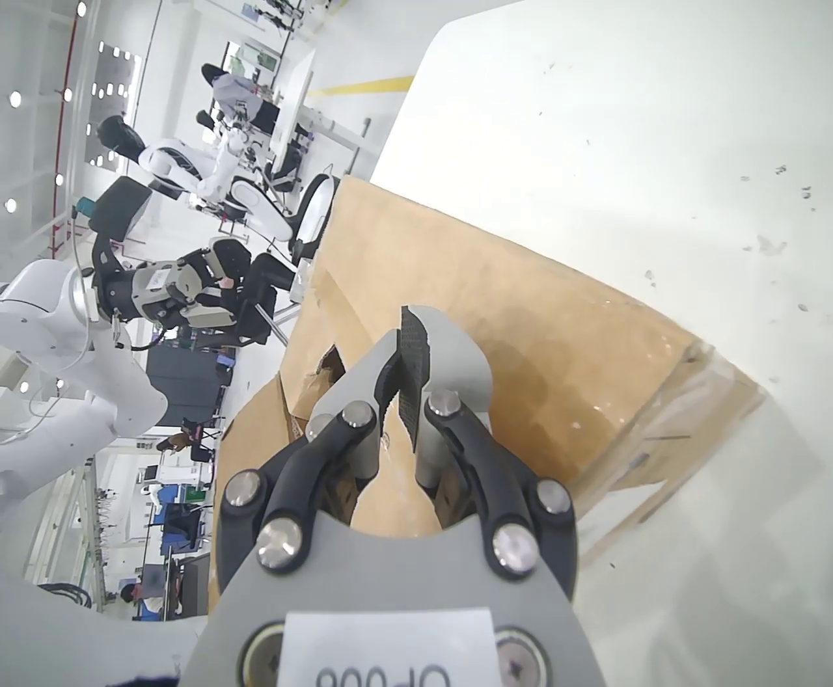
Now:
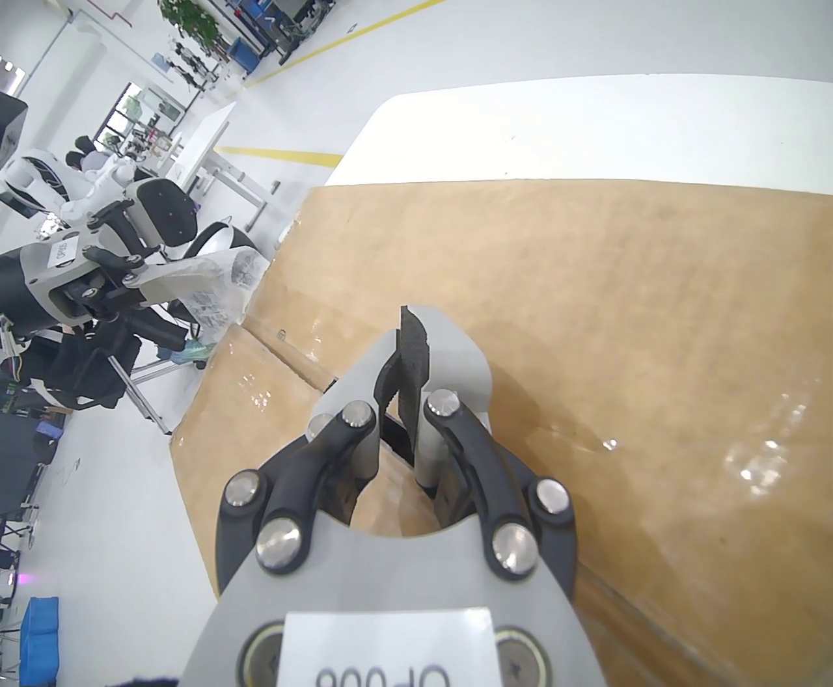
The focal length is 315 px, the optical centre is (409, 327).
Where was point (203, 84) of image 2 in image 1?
[291, 24]
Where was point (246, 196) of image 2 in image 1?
[342, 142]
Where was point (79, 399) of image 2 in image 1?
[241, 338]
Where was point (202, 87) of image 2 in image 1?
[291, 27]
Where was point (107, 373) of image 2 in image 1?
[256, 318]
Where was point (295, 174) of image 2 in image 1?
[383, 106]
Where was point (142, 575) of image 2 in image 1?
hidden
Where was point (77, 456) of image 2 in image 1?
[247, 379]
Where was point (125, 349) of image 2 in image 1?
[266, 297]
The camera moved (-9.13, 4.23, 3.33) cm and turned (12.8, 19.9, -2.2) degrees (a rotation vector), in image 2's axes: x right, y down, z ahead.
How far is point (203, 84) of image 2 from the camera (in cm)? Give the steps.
Same point in image 1: (291, 24)
Lens distortion: too large to triangulate
Depth ≈ 530.4 cm
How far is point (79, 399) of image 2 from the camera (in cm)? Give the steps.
Same point in image 1: (241, 338)
Lens distortion: too large to triangulate
Depth ≈ 156.4 cm
